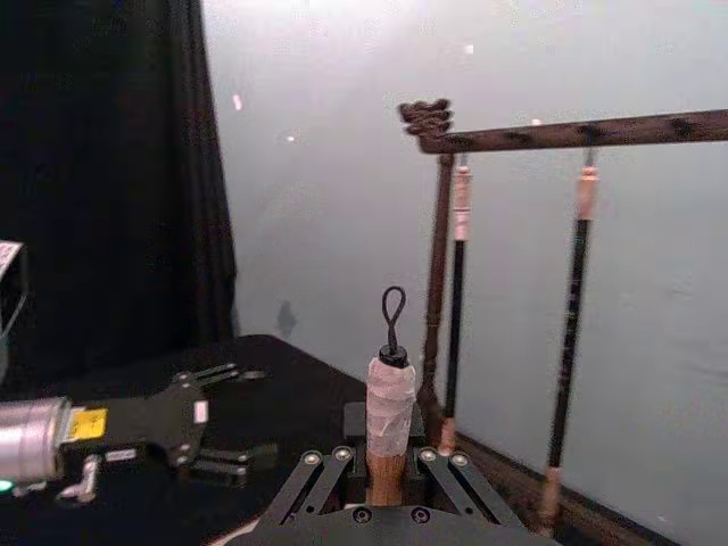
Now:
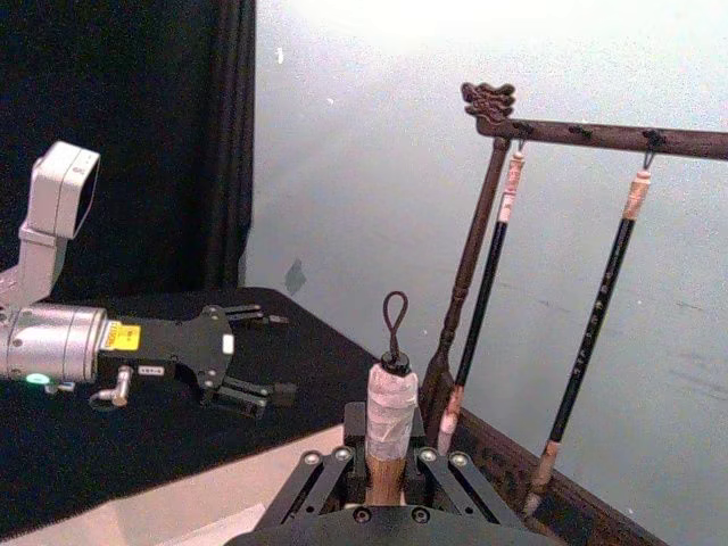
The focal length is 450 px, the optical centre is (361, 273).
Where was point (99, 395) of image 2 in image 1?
[63, 493]
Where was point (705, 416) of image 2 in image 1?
[717, 405]
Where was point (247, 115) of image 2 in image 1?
[214, 164]
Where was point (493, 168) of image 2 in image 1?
[442, 187]
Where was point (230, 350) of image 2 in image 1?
[203, 418]
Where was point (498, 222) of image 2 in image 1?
[456, 241]
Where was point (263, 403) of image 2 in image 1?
[242, 470]
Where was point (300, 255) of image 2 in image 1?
[288, 296]
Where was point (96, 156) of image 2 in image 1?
[17, 247]
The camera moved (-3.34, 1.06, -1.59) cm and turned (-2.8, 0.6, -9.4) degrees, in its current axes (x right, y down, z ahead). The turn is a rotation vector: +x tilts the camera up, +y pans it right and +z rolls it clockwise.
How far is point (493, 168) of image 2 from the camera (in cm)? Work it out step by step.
In image 1: (442, 187)
Lens distortion: small
With the camera's turn undone = (442, 187) rotated by (2.8, -0.6, 9.4) degrees = (453, 178)
Disparity in x = 453 − 493 = -40 px
Pixels from centre = 453 − 361 = 92 px
Depth = (focal length × move right − pixels from centre × move ahead) ÷ disparity = (450 × (-3.34) − 92 × (-1.59)) ÷ (-40) = (-1503 − (-146.28)) ÷ (-40) = -1356.72 ÷ (-40) = 33.9 cm
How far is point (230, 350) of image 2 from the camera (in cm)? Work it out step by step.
In image 1: (203, 418)
Lens distortion: small
With the camera's turn undone = (203, 418) rotated by (2.8, -0.6, 9.4) degrees = (180, 367)
Disparity in x = 180 − 230 = -50 px
Pixels from centre = 180 − 361 = -181 px
Depth = (focal length × move right − pixels from centre × move ahead) ÷ disparity = (450 × (-3.34) − (-181) × (-1.59)) ÷ (-50) = (-1503 − 287.79) ÷ (-50) = -1790.79 ÷ (-50) = 35.8 cm
